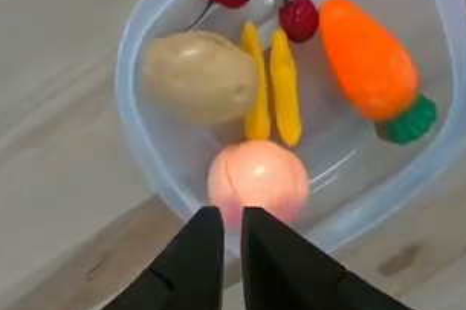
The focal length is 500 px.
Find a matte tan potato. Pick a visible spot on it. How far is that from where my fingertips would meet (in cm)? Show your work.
Where the fingertips would meet: at (241, 233), depth ≈ 11.0 cm
Matte tan potato: at (196, 75), depth ≈ 23.2 cm
Ahead = object depth − fingertip depth = 23.2 − 11.0 = 12.2 cm
Right of the fingertips ≈ -1.0 cm
Down from the fingertips ≈ -5.3 cm
Straight-line distance = √(ahead² + right² + down²) = √(12.2² + (-1.0)² + (-5.3)²) = 13.3 cm
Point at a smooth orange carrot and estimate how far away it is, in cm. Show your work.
Position in the image: (370, 61)
Opposite edges: (321, 8), (407, 109)
Span in the image = √((407 − 321)² + (109 − 8)²) = 133 px
Actual span ≈ 6.9 cm
Depth = focal length × actual span / span in the image = 500 × 6.9 / 133 = 25.9 cm
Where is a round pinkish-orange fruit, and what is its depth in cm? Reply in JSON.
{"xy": [257, 177], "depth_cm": 25.7}
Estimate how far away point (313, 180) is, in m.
0.32
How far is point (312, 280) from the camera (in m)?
0.07
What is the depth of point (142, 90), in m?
0.27
